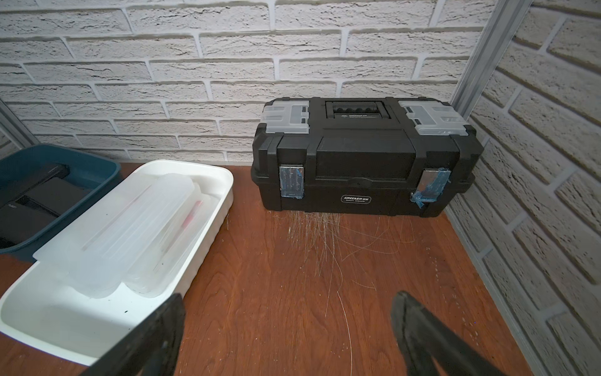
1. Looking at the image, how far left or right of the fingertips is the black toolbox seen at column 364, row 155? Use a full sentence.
To line the gripper up with the black toolbox seen at column 364, row 155, it needs to move 5 inches to the right.
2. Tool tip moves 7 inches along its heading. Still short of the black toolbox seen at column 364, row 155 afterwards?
yes
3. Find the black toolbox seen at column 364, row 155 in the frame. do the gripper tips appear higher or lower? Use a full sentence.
In the frame, the gripper tips appear lower than the black toolbox seen at column 364, row 155.
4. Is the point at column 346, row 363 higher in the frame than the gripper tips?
No.
